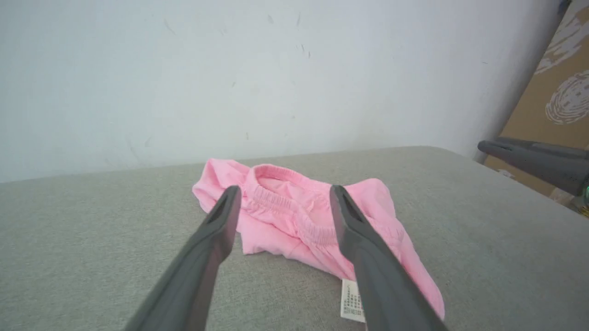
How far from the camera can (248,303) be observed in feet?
0.636

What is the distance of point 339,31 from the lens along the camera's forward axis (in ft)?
1.767

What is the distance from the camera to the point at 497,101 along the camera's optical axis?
2.802 feet

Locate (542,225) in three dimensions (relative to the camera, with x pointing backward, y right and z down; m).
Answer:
(-0.341, 0.396, 0.104)

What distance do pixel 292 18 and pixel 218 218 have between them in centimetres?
52.8

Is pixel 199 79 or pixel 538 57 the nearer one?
pixel 199 79

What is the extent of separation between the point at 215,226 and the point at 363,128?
2.226 feet

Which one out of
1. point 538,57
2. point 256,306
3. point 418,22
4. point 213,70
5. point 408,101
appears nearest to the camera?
point 256,306

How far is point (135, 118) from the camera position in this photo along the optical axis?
1.603 ft

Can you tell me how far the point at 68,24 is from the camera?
37.8 centimetres

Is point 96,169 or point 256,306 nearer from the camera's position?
point 256,306

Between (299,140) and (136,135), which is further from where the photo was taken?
(299,140)

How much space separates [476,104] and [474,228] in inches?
28.50

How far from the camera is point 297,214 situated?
23.0cm

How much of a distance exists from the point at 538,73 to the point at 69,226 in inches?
49.30

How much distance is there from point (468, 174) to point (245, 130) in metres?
0.530

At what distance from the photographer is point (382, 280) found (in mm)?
61

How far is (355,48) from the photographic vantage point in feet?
1.873

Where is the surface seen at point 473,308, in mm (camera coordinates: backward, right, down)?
(-213, 176, 144)

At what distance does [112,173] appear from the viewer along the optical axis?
0.374m

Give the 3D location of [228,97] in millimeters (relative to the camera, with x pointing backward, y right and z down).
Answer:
(-529, -151, -147)

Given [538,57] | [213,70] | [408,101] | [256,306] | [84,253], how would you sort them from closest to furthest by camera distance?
[256,306] → [84,253] → [213,70] → [408,101] → [538,57]

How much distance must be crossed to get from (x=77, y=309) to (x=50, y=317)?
0.020 metres
